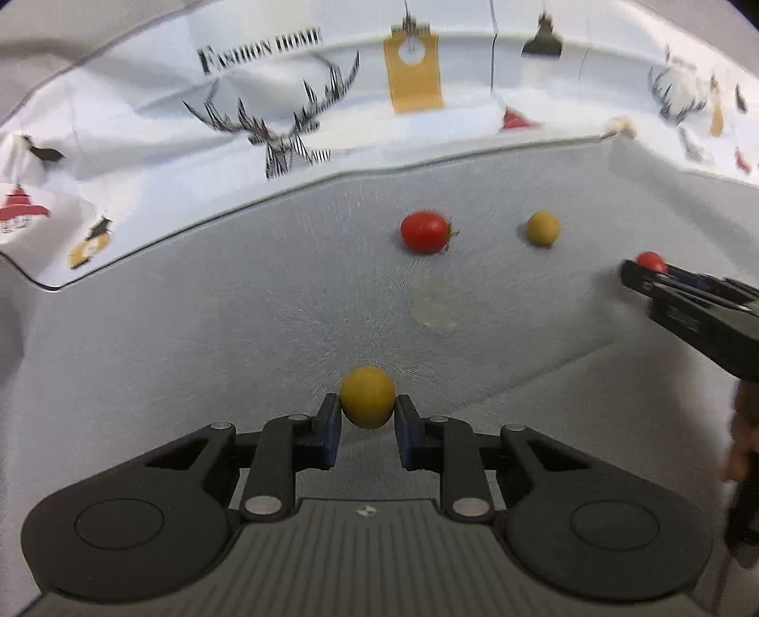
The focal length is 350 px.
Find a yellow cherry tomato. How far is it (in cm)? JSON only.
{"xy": [368, 396], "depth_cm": 13.8}
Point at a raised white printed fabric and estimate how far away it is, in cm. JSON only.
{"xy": [285, 118], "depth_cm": 32.7}
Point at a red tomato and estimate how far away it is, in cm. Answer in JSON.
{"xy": [650, 260], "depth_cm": 18.8}
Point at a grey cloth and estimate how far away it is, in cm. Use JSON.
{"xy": [237, 332], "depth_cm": 21.8}
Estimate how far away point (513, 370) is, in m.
0.193
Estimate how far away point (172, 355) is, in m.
0.211
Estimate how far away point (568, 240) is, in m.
0.241
